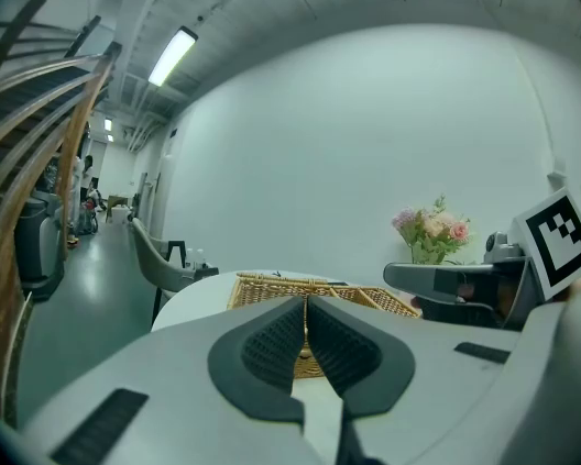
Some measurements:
Input: How far from the camera would you say pixel (234, 124) is?
Options: 2254 millimeters | 590 millimeters | 4408 millimeters | 1153 millimeters
Output: 1153 millimeters
Input: How far from the camera would you say pixel (261, 221) is?
Options: 4179 millimeters | 931 millimeters | 1972 millimeters
Output: 931 millimeters
Input: How far from the camera would you say pixel (379, 82) is?
Options: 552 millimeters | 2065 millimeters | 286 millimeters | 1068 millimeters
Output: 552 millimeters
Input: How far from the camera would you say pixel (173, 290) is?
Options: 664 millimeters | 398 millimeters
Output: 664 millimeters
